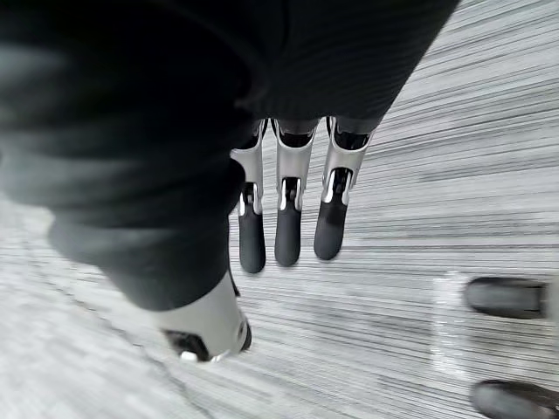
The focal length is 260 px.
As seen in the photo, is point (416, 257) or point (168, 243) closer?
point (168, 243)

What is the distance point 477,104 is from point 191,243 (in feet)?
2.12

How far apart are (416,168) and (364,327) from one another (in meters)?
0.37

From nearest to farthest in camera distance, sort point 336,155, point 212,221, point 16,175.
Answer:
point 16,175
point 212,221
point 336,155

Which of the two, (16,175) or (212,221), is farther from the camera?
(212,221)

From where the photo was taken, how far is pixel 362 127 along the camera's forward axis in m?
0.11

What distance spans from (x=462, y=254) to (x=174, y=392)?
3.219 ft

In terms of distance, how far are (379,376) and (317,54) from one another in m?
0.66

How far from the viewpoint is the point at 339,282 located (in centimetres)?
64.4

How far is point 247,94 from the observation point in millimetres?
62

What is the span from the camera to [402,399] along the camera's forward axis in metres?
0.54

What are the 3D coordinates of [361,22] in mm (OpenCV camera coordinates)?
(20, -45, 60)

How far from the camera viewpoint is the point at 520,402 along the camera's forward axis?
41.8cm

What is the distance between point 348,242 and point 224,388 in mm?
583

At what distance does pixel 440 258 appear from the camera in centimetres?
52.9

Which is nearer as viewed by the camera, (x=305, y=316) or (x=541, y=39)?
(x=541, y=39)

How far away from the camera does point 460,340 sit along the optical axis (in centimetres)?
49.9

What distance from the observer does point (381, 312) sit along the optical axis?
58.3 centimetres

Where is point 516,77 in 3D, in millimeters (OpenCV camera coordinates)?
(441, -262, 472)

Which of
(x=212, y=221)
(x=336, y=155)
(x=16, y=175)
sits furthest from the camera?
(x=336, y=155)

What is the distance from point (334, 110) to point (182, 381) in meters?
1.06

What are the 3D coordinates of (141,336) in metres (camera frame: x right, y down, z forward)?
(-0.541, 0.474, 1.082)

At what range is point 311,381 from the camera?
0.65 m
